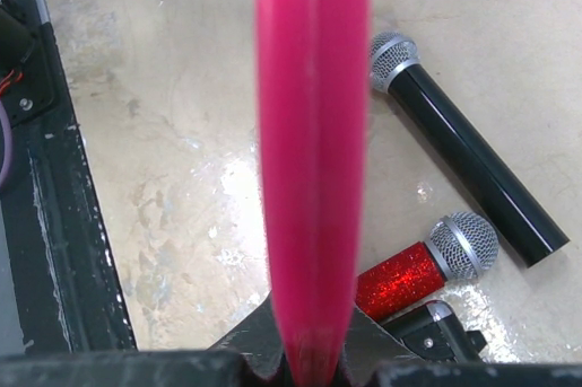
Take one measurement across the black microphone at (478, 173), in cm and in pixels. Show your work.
True size ≈ 22.2 cm
Edges: (373, 39), (544, 256)
Size in pixels = √((544 − 373)² + (256 − 39)²) = 276 px
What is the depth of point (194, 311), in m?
0.40
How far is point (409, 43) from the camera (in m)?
0.37
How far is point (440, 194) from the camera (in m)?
0.37
